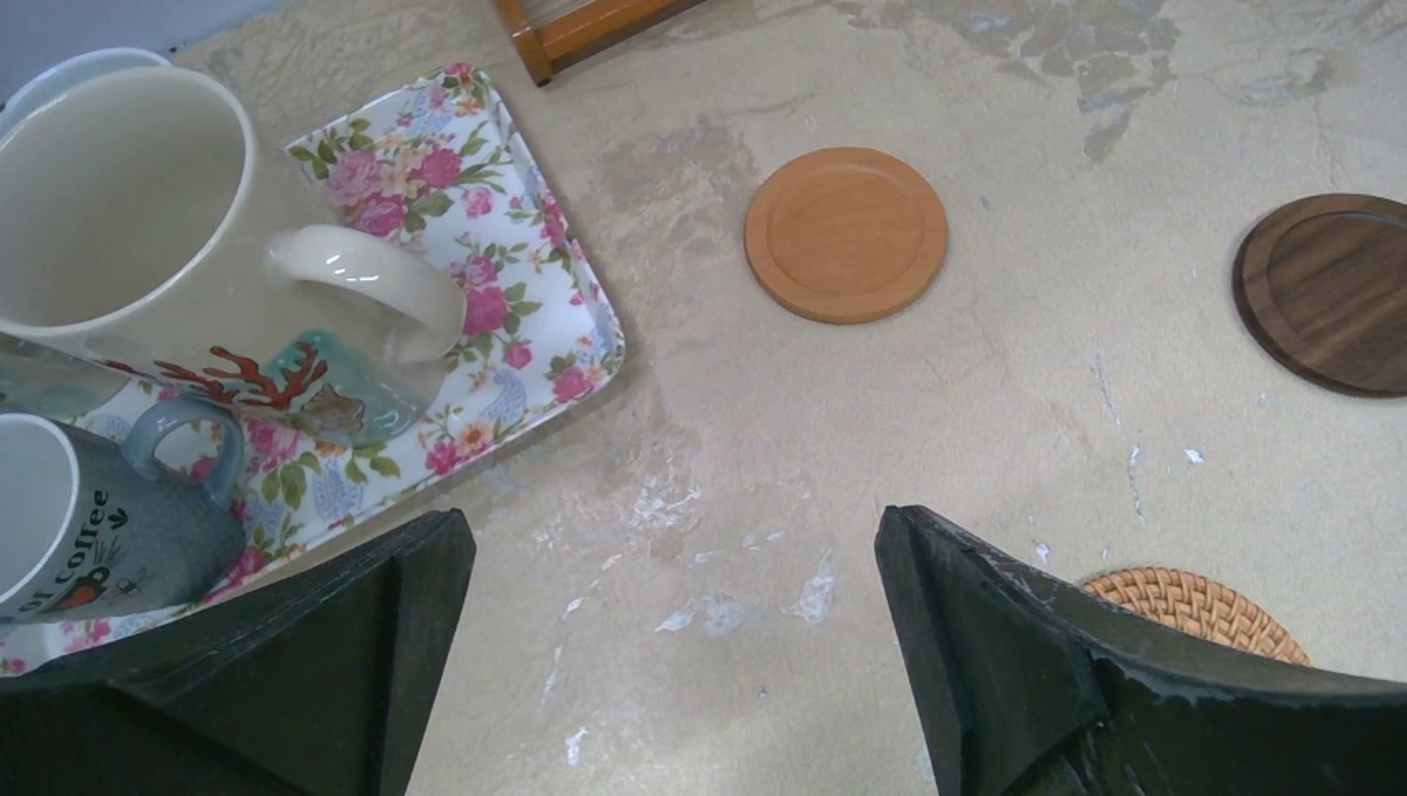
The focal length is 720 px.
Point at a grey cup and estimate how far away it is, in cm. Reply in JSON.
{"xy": [120, 538], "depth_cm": 24.4}
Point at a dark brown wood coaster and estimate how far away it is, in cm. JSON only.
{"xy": [1321, 257], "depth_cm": 28.8}
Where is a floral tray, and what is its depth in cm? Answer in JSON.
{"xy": [422, 166], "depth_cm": 37.0}
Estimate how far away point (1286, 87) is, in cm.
32.3
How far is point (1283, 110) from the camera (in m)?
0.32
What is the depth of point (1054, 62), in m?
0.34
